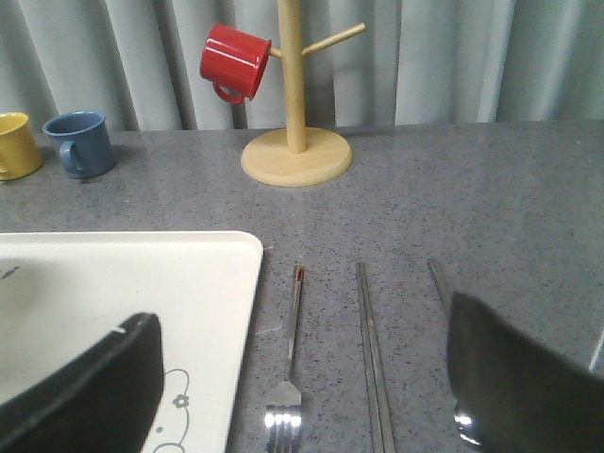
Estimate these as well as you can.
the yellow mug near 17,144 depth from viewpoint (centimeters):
60.6
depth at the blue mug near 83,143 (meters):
0.586
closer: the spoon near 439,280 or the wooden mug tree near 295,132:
spoon
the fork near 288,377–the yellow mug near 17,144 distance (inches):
19.2
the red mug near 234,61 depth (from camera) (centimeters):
51.9
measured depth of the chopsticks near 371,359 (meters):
0.358
